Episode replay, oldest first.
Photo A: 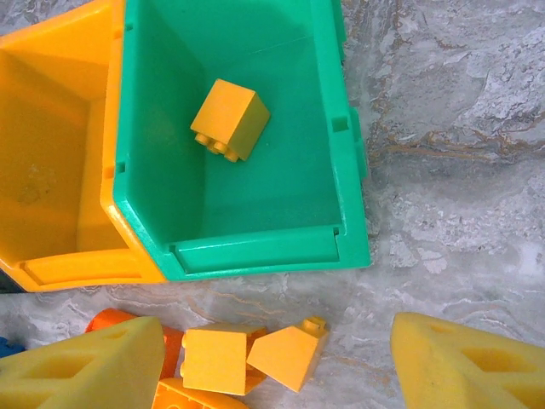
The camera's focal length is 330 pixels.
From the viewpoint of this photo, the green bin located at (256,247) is 17.7 cm away.
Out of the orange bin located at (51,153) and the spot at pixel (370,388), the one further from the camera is the orange bin located at (51,153).
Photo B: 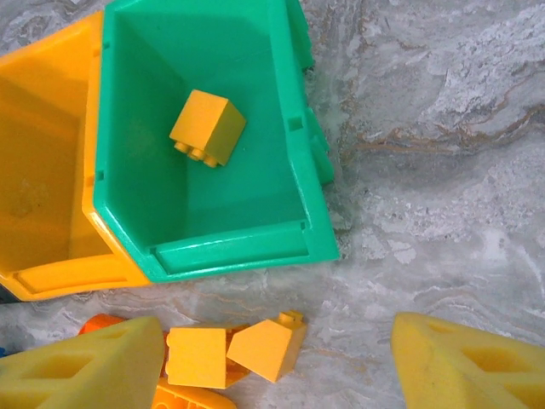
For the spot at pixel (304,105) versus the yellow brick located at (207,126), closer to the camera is the spot at pixel (304,105).
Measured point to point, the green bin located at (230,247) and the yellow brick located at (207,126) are 8.6 cm apart.
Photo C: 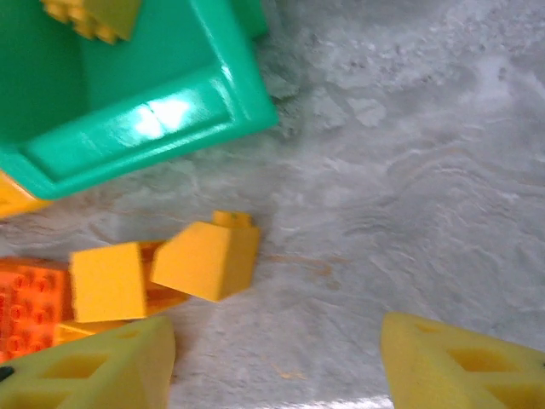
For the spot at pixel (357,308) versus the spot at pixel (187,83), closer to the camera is the spot at pixel (187,83).
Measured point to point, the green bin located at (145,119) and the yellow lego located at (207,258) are 5.9 cm apart.
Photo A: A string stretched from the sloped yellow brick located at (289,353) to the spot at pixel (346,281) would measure 5.5 cm.
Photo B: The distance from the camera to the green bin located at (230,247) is 18.7 cm.
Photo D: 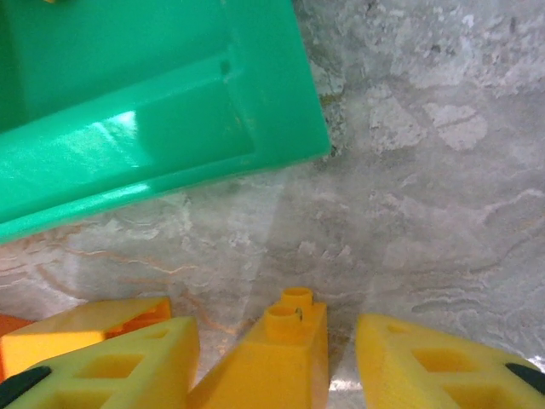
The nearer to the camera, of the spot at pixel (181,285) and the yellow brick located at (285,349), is the yellow brick located at (285,349).
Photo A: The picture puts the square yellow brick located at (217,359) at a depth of 18.3 cm.
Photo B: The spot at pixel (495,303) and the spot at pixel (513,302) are 0.8 cm apart.
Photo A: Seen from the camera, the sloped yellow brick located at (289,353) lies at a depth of 17.1 cm.
